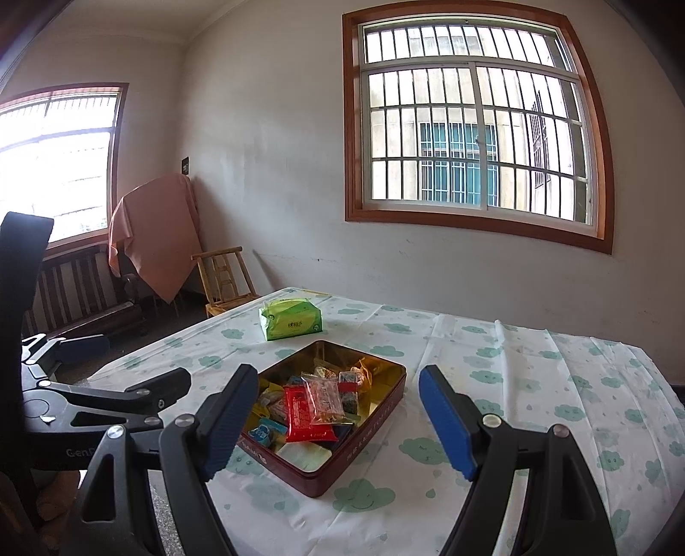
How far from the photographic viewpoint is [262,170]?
168.9cm

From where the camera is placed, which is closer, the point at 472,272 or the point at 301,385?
the point at 301,385

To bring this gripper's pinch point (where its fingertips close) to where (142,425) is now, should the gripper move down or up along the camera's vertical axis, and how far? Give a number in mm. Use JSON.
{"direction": "down", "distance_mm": 19}

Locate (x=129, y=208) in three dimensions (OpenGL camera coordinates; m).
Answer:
(-1.676, 0.701, -1.536)

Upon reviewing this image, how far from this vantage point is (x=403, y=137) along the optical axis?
4.516 ft

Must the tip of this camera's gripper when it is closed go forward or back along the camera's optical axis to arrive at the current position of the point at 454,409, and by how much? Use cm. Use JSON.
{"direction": "back", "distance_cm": 4.2}

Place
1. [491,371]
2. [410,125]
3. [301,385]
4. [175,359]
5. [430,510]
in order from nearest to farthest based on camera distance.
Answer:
1. [430,510]
2. [301,385]
3. [491,371]
4. [175,359]
5. [410,125]

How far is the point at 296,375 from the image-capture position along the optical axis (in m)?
0.435

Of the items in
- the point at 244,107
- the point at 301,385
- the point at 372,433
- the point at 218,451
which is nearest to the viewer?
the point at 218,451

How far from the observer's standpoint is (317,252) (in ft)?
5.367

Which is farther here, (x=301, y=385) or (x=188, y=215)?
(x=188, y=215)

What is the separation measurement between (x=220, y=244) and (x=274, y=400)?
2.072 metres

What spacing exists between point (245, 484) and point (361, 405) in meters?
0.204

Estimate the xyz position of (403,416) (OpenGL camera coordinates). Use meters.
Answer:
(0.096, -0.176, -0.346)

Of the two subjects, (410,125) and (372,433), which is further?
(410,125)

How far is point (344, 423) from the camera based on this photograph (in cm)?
30.4

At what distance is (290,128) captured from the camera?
1.495 metres

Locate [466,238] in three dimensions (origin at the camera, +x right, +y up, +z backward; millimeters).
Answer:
(643, 283, -1183)

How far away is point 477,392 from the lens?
38.0cm

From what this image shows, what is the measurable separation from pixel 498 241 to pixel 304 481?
1.291m

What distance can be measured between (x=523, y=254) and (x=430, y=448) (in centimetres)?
117.2

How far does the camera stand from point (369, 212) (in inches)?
55.02

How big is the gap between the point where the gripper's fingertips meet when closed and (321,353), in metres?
0.352

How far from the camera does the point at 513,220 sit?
103.8 centimetres

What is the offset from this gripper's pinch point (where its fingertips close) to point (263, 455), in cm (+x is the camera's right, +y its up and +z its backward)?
(-8.4, -14.1, -11.5)

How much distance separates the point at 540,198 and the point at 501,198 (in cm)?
25.7

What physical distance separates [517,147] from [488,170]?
256mm
